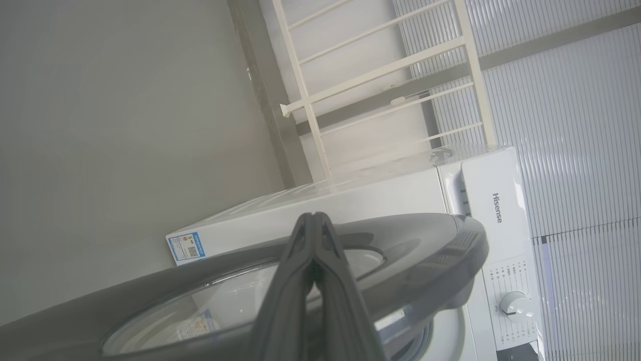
> How far away from the viewer does the spot at (138,154) sit in metres? A rough figure will do.
about 0.67 m
> is the spot at (132,128) nearer to camera compared to the machine located at (350,195)
no
> Checking: how far is the machine located at (350,195) from the spot at (138,154) in metres? A rough figure will do.
about 0.61 m
> Estimate depth: the spot at (131,18). [metres] A rough figure will do.
about 0.73 m
> In this picture, how far from the camera is the spot at (89,269) in metres? A rough figure will do.
about 0.50 m
> What's the depth of the spot at (94,189) in this frame in metres? A rough figure will do.
about 0.54 m
> Let me know the depth of the spot at (106,78). [metres] A rough figure will do.
about 0.62 m
